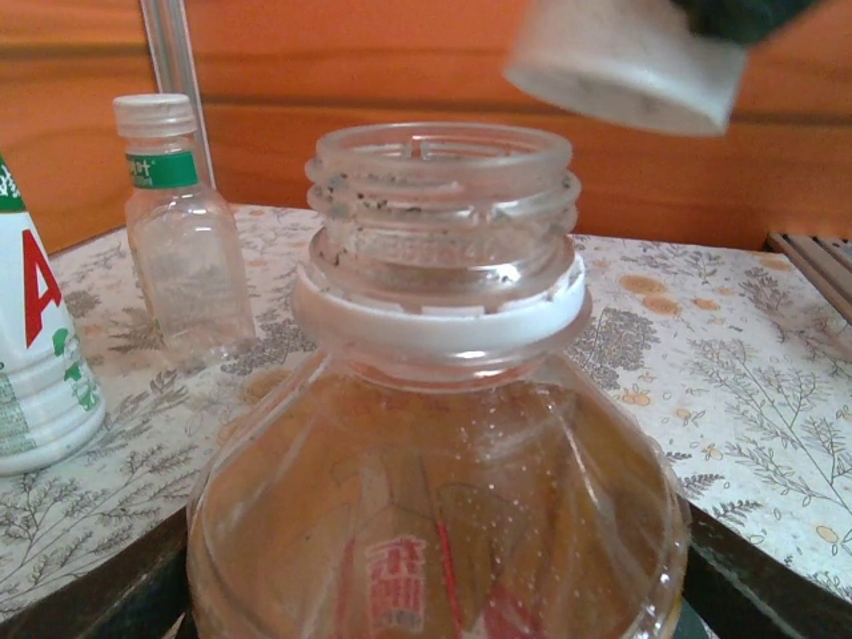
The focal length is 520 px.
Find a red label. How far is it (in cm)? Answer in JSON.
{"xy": [36, 265], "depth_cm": 23.2}
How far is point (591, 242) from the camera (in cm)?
55.2
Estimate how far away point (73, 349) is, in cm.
25.8
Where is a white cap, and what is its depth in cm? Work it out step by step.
Location: (149, 113)
Edges: (117, 118), (192, 113)
Apparent size = sqrt((192 - 117)^2 + (118 - 113)^2) = 75 px
True size: about 3.9 cm
Depth = focal length * true size / apparent size = 520 * 3.9 / 75 = 27.0 cm
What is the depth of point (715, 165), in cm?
55.7
